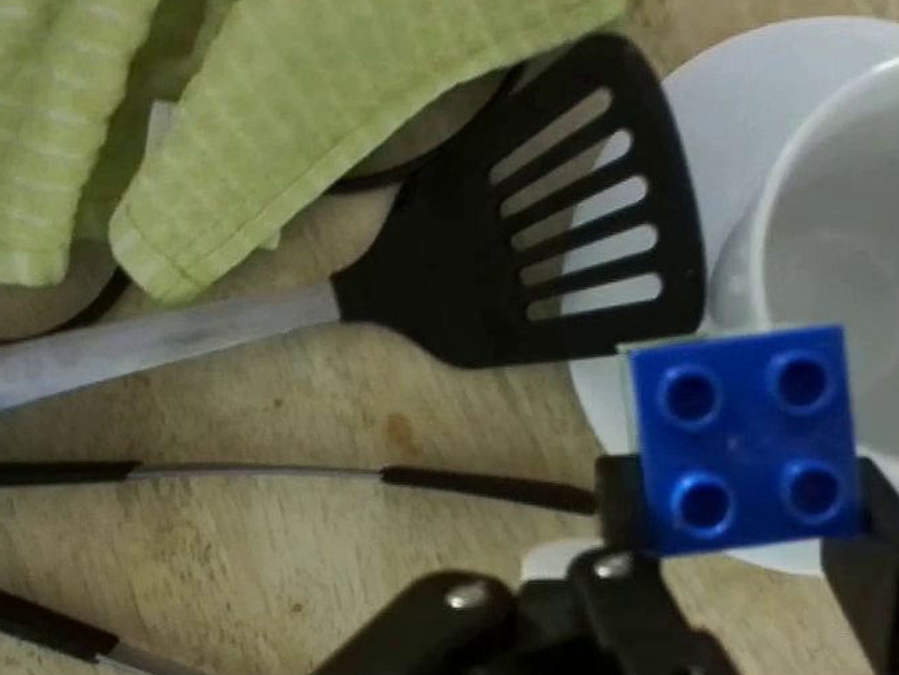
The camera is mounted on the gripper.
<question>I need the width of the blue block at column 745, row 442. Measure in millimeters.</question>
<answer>33 mm.</answer>
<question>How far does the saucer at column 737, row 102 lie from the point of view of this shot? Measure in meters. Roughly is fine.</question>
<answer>0.31 m.</answer>
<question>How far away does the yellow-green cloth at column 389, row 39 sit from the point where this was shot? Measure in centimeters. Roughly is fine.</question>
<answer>29 cm.</answer>
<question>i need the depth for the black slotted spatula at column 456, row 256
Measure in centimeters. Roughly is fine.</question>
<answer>30 cm.</answer>
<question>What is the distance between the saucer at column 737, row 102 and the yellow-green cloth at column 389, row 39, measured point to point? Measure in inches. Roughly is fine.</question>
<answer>4 in.</answer>
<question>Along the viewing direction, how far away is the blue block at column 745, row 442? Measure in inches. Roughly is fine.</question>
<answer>6 in.</answer>
